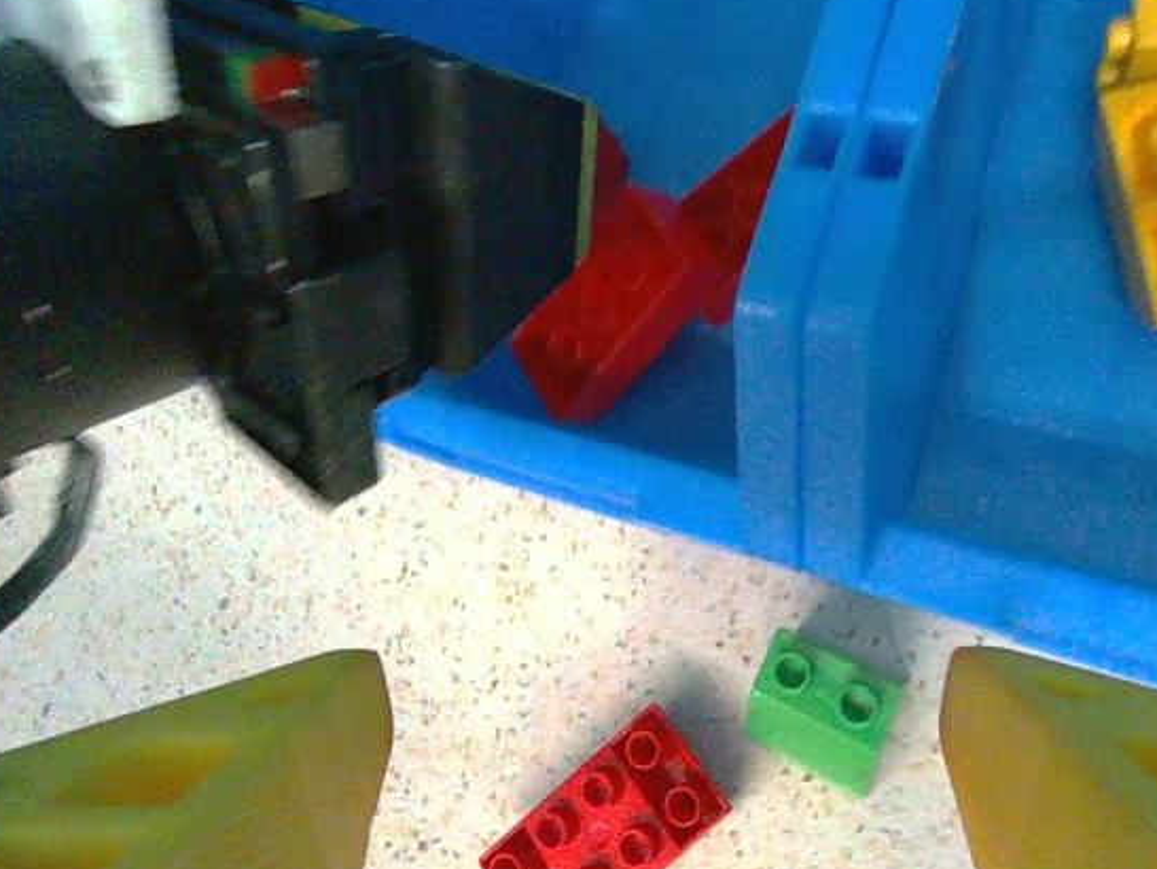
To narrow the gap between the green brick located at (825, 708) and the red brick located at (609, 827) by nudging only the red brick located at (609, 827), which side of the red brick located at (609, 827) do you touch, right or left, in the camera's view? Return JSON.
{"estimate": "left"}
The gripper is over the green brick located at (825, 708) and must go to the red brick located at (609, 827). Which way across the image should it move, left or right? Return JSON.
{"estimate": "left"}
